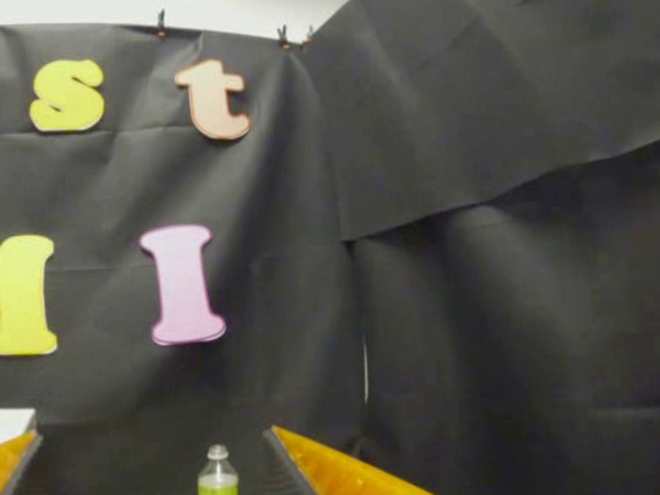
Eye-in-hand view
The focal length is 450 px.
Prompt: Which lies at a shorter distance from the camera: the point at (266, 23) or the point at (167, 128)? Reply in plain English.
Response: The point at (167, 128), it seems.

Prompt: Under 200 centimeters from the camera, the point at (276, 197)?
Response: yep

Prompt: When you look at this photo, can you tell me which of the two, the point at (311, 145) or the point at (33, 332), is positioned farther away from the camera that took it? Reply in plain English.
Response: The point at (311, 145) is the farther one.

